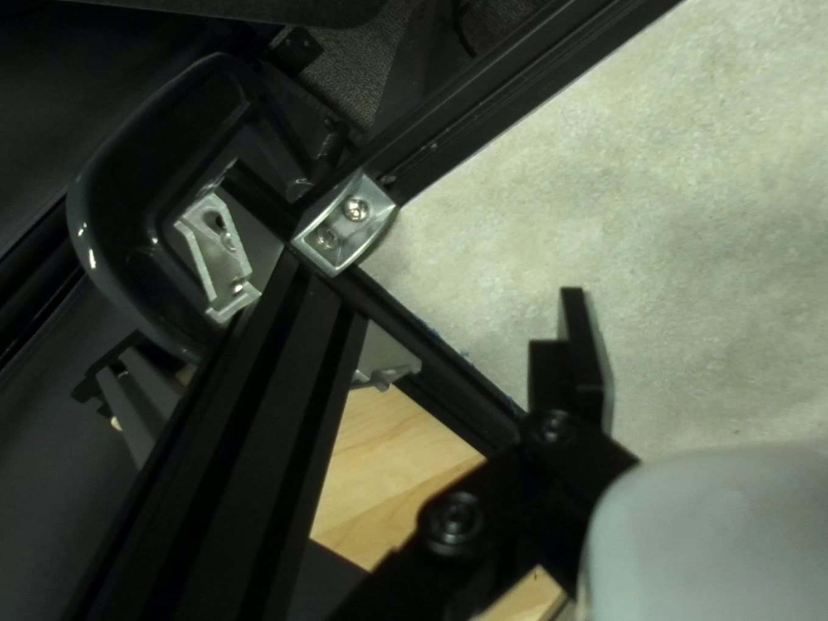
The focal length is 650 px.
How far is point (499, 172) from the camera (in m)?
0.224
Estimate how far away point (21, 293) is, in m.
0.523
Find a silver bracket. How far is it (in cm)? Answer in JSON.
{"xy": [345, 222], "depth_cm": 22.6}
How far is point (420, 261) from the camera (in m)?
0.246
